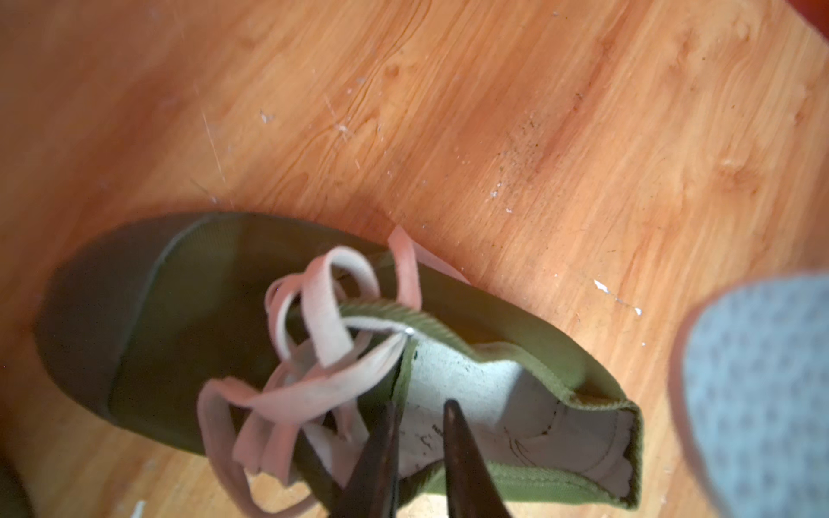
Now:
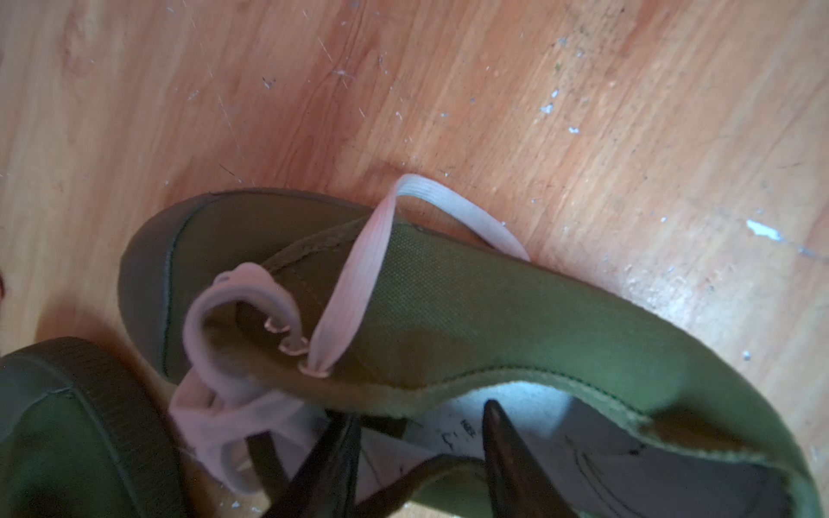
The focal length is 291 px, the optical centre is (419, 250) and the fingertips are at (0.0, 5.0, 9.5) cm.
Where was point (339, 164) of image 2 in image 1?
[330, 202]
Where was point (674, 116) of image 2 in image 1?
[561, 213]
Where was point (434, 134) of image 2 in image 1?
[416, 194]
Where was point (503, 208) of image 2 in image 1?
[463, 257]
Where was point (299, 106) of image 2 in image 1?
[296, 145]
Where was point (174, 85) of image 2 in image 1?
[142, 85]
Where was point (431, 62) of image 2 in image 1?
[419, 142]
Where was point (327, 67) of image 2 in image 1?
[330, 121]
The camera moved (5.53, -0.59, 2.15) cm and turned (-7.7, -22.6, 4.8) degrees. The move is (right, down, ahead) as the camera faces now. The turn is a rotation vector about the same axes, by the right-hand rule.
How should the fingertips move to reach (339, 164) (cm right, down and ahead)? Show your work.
In image 1: (330, 202)
Lens distortion: small
Without the rotation = (330, 202) rotated by (7.7, 22.6, -4.8) degrees = (441, 166)
Shift in x = 441 - 339 = 102 px
Pixels from centre = 441 - 419 = 22 px
Depth = (focal length × move right - pixels from centre × move ahead) / shift = (291 × 5.53 - 22 × 2.15) / 102 = (1609.23 - 47.3) / 102 = 1561.93 / 102 = 15.3 cm
Right of the camera ≈ -4.2 cm
Down from the camera ≈ -4.2 cm
From the fingertips = (right, down, depth) - fingertips = (-4.2, -4.2, 15.3) - (0.0, 5.0, 9.5) = (-4.2, -9.2, 5.8) cm
Would the fingertips close on that exact spot? no
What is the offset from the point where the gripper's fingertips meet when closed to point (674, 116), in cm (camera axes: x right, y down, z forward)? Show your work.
In image 1: (561, 213)
Lens distortion: small
Without the rotation = (561, 213) rotated by (7.7, 22.6, -4.8) degrees = (752, 127)
Shift in x = 752 - 674 = 78 px
Pixels from centre = 752 - 419 = 333 px
Depth = (focal length × move right - pixels from centre × move ahead) / shift = (291 × 5.53 - 333 × 2.15) / 78 = (1609.23 - 715.95) / 78 = 893.28 / 78 = 11.5 cm
Right of the camera ≈ 10.1 cm
Down from the camera ≈ -5.0 cm
From the fingertips = (right, down, depth) - fingertips = (10.1, -5.0, 11.5) - (0.0, 5.0, 9.5) = (10.1, -10.0, 2.0) cm
Would the fingertips close on that exact spot? no
